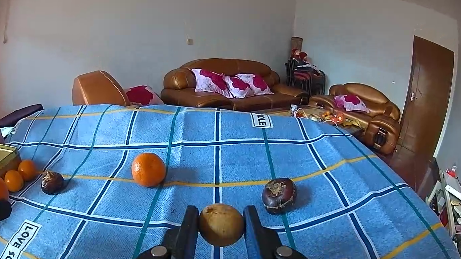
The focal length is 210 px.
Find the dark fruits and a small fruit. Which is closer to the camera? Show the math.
Dark fruits: pixel (279, 195), depth ≈ 22.3 cm
Small fruit: pixel (222, 224), depth ≈ 10.5 cm
Comparison: 10.5 < 22.3
Closer: small fruit
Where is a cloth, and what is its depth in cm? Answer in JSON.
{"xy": [283, 162], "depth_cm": 29.7}
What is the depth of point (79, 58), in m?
1.79
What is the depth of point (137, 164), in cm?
24.9
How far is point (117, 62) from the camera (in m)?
2.11
